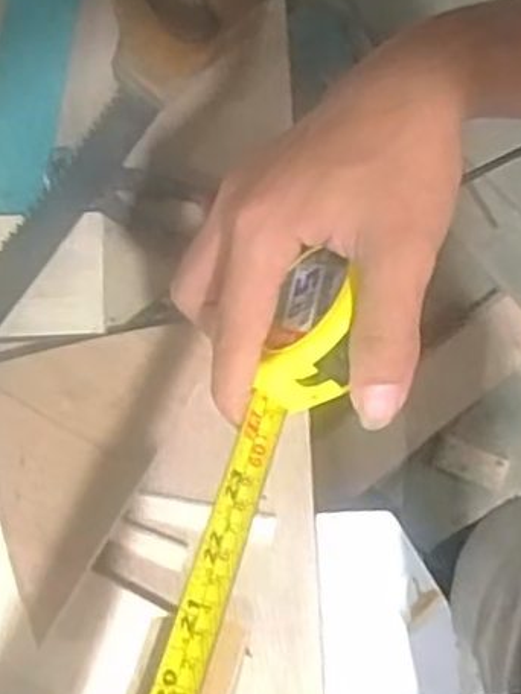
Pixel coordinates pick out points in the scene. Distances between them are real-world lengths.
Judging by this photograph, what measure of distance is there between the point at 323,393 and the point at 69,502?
0.759ft

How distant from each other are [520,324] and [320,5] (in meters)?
0.709

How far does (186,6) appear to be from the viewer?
2.014 ft

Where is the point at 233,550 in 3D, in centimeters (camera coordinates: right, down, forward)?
(-1.0, 7.4, 33.0)

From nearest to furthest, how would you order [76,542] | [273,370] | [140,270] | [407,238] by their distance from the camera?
[407,238] → [273,370] → [76,542] → [140,270]

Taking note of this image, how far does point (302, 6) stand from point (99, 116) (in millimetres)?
1186

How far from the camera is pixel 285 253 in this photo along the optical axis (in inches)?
12.65

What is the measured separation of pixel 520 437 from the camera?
1.483 metres

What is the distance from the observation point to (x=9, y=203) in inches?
23.28

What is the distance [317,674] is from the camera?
1.772 feet

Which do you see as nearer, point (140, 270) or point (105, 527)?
point (105, 527)

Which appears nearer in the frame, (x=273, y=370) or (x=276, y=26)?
(x=273, y=370)

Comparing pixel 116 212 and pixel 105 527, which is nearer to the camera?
pixel 105 527

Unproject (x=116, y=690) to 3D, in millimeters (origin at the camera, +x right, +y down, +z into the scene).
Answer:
(-85, 201, 527)

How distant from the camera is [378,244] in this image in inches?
12.13

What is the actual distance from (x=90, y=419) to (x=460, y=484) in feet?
3.290

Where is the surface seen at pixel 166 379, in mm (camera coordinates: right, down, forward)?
(-57, 20, 541)

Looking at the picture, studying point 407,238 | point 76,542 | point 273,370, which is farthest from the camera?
point 76,542

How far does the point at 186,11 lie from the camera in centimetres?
61.1

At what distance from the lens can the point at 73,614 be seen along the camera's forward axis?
0.511 meters

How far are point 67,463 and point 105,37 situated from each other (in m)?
0.302

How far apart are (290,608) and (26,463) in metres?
0.181

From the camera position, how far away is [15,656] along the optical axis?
505mm
